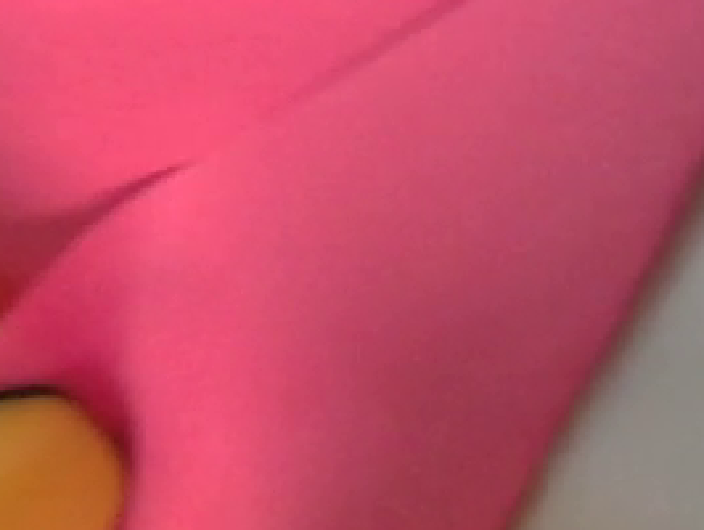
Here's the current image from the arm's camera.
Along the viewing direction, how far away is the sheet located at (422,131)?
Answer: Around 6.9 cm.
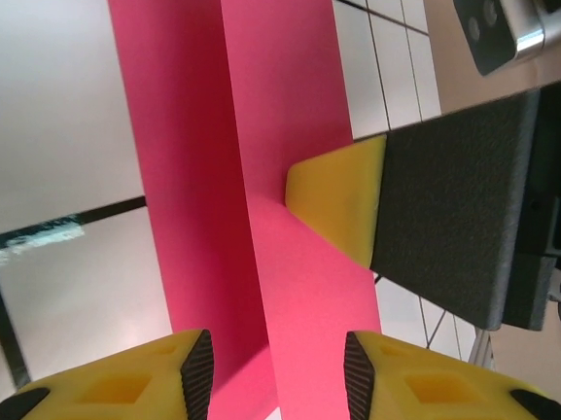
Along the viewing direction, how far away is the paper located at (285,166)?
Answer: Around 13.1 cm.
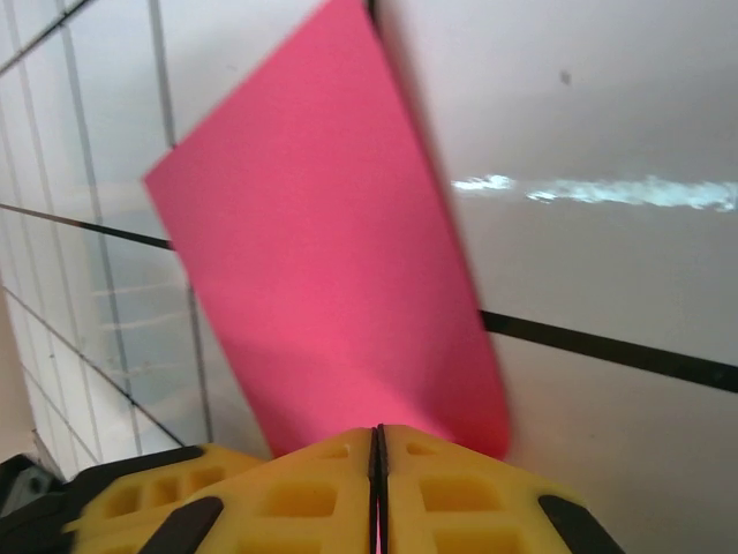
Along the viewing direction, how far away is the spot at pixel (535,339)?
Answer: Around 8.2 cm.
